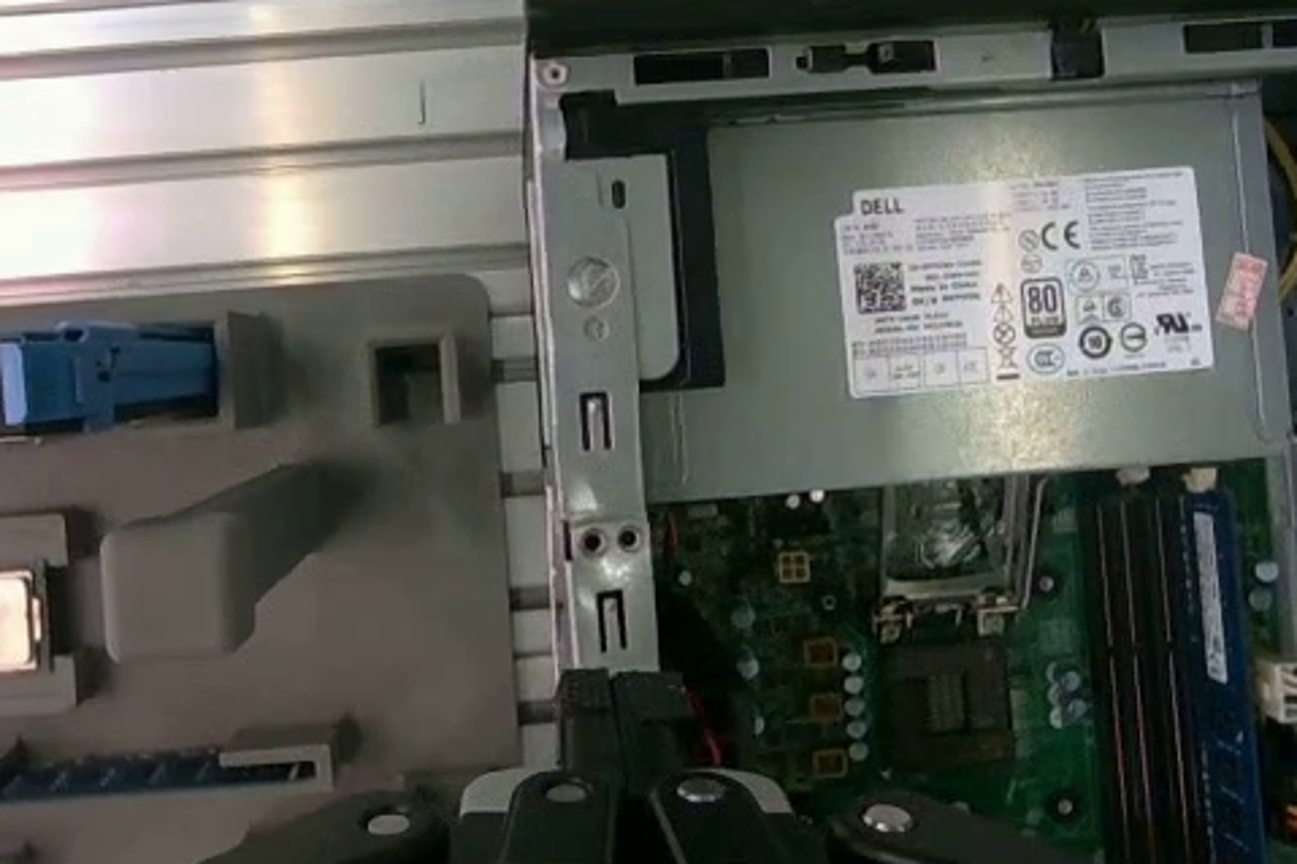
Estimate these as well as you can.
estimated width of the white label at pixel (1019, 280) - 1.6 inches
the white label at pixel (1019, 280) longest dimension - 3.0 inches
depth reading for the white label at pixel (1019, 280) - 8.7 inches
